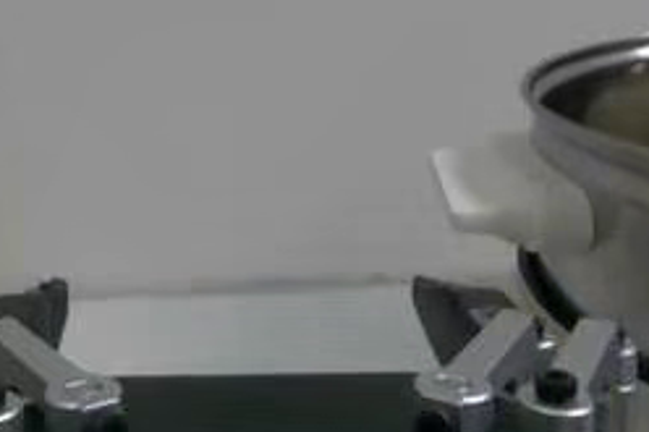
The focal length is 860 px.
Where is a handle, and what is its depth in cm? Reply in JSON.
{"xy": [514, 202], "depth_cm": 28.8}
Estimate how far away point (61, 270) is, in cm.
71.5
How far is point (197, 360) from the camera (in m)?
0.596
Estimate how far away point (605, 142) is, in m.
0.261
